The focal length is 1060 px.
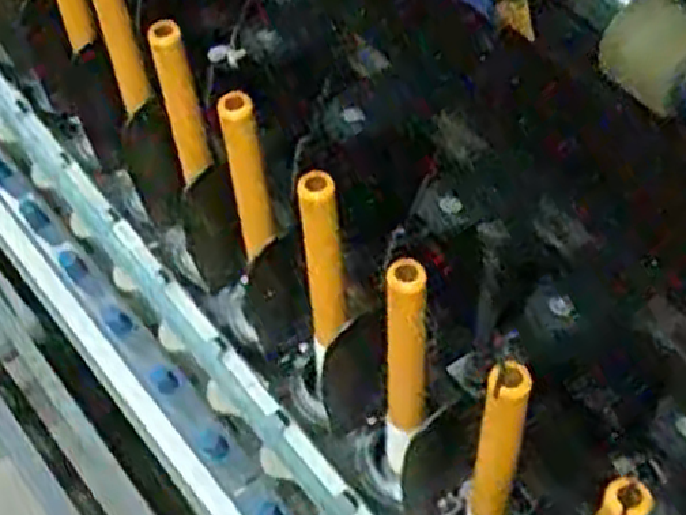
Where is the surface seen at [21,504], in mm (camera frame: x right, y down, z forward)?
(-444, 340, 1435)

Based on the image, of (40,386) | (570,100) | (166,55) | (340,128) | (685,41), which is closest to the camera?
(685,41)

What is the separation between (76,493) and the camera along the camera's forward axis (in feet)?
4.696

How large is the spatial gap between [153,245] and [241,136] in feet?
0.628

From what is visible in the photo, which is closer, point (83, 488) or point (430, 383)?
point (430, 383)

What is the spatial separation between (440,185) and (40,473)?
1114mm

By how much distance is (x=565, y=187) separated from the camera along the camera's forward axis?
1.552 ft

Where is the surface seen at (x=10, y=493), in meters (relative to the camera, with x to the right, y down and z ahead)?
(-0.460, 0.326, 1.440)

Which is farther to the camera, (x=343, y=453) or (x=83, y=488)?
(x=83, y=488)

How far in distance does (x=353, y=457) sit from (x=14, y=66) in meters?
0.415

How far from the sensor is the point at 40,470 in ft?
4.727

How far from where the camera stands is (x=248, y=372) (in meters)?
0.685

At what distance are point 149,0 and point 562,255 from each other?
0.273 metres

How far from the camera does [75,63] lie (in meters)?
0.757

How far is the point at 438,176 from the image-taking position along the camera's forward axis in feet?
1.587

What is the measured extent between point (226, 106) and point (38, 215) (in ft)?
1.402

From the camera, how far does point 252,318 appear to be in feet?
2.284

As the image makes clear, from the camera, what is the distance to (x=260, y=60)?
53.6cm

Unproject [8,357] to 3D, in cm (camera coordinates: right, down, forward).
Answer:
(-42.6, 12.8, 134.0)

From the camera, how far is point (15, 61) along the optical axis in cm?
81.3

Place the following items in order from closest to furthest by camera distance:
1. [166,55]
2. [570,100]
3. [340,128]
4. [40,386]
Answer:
[570,100] < [340,128] < [166,55] < [40,386]

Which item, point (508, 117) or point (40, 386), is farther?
point (40, 386)

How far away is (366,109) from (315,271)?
91 mm
